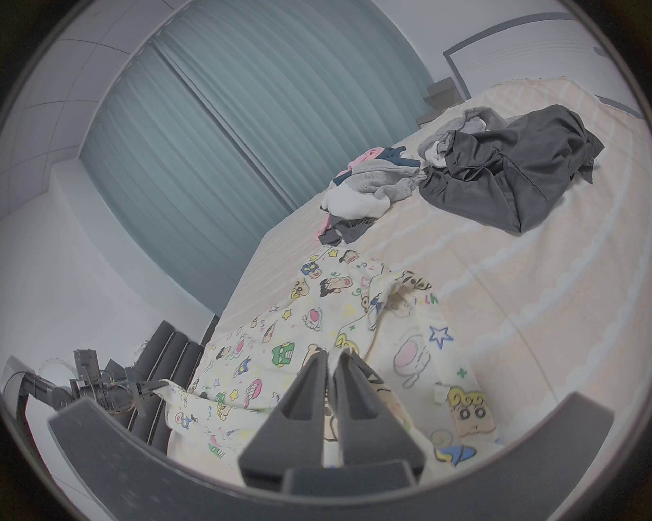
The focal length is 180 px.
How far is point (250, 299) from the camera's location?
1.795ft

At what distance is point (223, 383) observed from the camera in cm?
28.2

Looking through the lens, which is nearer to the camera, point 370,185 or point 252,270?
point 370,185

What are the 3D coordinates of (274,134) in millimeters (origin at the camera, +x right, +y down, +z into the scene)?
(-388, -975, 1151)

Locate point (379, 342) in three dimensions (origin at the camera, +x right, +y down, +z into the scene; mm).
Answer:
(59, 88, 175)

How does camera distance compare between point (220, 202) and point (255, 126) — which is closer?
point (255, 126)

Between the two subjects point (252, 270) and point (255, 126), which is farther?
point (255, 126)

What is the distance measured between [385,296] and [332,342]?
0.294 feet

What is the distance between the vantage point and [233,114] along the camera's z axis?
39.98 inches

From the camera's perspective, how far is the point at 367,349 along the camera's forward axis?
0.173 meters

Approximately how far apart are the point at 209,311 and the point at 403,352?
95.47 inches

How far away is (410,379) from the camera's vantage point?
0.423 feet

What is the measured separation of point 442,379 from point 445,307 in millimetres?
81

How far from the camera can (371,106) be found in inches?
43.15

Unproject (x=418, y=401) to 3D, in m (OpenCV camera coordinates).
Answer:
(0.077, 0.115, 0.109)

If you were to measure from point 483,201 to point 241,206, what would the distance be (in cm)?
161.2

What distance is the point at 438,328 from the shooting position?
151 mm

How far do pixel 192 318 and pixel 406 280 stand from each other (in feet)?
7.443

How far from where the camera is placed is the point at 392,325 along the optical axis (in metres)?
0.183

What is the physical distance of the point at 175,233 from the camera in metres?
1.434

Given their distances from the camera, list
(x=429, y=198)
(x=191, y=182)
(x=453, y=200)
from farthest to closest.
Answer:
(x=191, y=182)
(x=429, y=198)
(x=453, y=200)

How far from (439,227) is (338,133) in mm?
1335

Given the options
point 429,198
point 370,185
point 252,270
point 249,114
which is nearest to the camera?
point 429,198
